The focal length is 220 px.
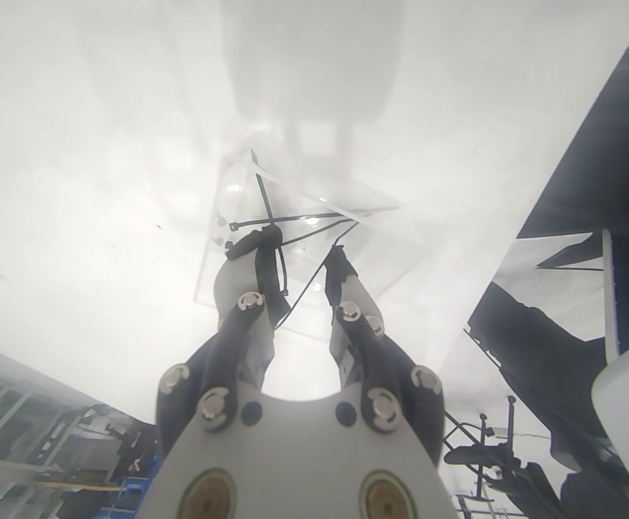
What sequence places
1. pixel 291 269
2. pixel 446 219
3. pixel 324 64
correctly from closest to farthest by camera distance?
pixel 324 64 < pixel 446 219 < pixel 291 269

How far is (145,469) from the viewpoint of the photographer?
10.913ft

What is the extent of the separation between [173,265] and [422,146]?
0.19m

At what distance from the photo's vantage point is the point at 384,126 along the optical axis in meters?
0.10

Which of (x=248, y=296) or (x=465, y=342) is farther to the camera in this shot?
(x=465, y=342)

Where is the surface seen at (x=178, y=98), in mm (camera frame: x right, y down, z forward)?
(-59, -75, 103)

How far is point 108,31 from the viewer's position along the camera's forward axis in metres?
0.09

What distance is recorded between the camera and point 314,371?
28.8 cm

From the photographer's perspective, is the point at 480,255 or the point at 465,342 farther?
the point at 465,342

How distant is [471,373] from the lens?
5.392 ft

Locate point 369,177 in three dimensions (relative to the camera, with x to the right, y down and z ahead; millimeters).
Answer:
(36, -44, 120)

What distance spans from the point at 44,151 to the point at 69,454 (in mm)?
4588

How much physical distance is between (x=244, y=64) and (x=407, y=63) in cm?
6.8

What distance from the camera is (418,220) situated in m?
0.13

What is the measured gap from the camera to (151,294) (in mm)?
205

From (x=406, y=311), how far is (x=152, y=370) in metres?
0.36

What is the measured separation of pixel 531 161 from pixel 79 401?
4.33 m

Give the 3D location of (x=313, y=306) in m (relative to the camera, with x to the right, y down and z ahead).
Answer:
(0.010, 0.045, 0.199)

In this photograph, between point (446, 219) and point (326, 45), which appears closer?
point (326, 45)

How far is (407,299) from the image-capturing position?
0.18m

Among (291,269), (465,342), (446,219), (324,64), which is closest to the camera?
(324,64)

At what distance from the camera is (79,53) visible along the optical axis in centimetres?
9.6

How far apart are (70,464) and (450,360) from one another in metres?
4.47
